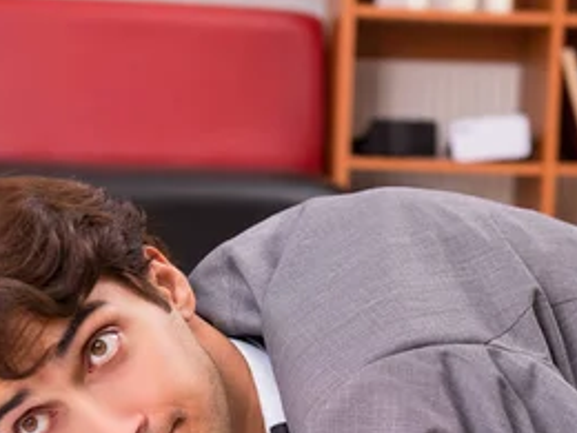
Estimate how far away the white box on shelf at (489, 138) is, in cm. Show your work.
Endpoints: (447, 142), (531, 135)
True size ≈ 22.4 cm
Apparent size = sqrt((531 - 447)^2 + (142 - 135)^2) = 84 px
Focal length ≈ 1590 px
Depth = focal length * true size / apparent size = 1590 * 22.4 / 84 = 424.0 cm
